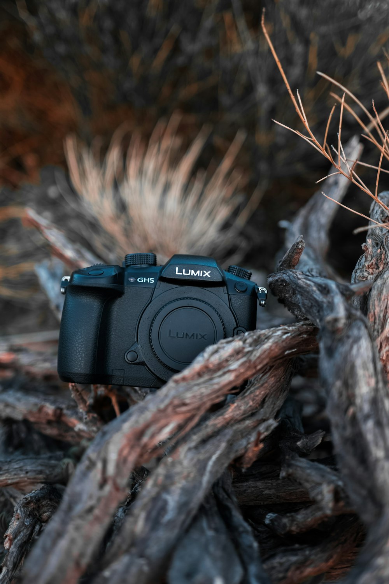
> How far is the camera hand grip from me, looking through this camera?
About 444 mm
> Which one is more in the foreground, the brown dried grass clump at (156, 195) or the black camera?
The black camera
> Please compare pixel (286, 2) and pixel (107, 335) and say which is nearer to the camera.
Pixel (107, 335)
> Between the black camera at (150, 316) and the brown dried grass clump at (156, 195), how far is it?
About 274 mm
> Is pixel (283, 27) nearer the camera than pixel (86, 316) is? Return a boolean.
False
